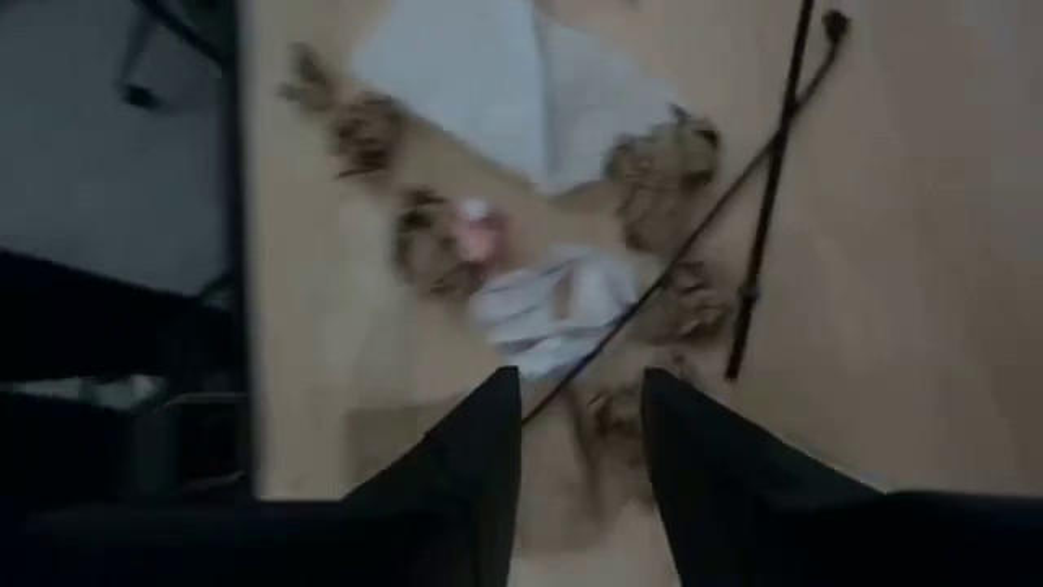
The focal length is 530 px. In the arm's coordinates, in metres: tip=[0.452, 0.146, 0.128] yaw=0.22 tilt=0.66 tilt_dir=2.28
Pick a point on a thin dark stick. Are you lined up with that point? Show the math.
Thin dark stick: pixel (809, 92)
Spot straight below the gripper: (651, 399)
Gap right in the picture ≈ 0.072 m
Gap up in the picture ≈ 0.127 m
Picture right, in the arm's axes = (cos(yaw), sin(yaw)) = (cos(0.22), sin(0.22)) = (0.976, 0.218)
Picture up, in the arm's axes = (-sin(yaw), cos(yaw)) = (-0.218, 0.976)
Move = gap right × picture right + gap up × picture up = 0.072 × (0.976, 0.218) + 0.127 × (-0.218, 0.976) = (0.043, 0.140) m
Target = tip + move = (0.452, 0.146) + (0.043, 0.140) = (0.495, 0.286) m
Length of the move = √(0.043² + 0.140²) = 0.146 m
Lined up (within 0.02 m)? 0.146 ≥ 0.02, so no
